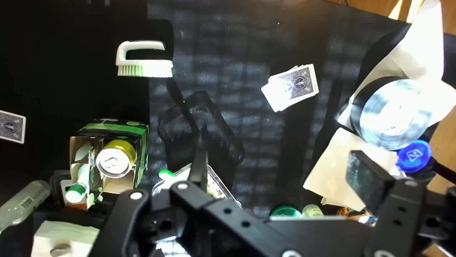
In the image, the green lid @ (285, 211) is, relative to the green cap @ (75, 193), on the right.
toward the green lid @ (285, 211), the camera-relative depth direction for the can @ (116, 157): farther
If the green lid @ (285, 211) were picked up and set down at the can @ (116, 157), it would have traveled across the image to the left.
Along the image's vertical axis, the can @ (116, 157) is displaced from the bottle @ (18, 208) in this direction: up.
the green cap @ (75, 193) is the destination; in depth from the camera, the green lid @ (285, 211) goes closer
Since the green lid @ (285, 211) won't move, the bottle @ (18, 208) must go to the right in the image to meet it.
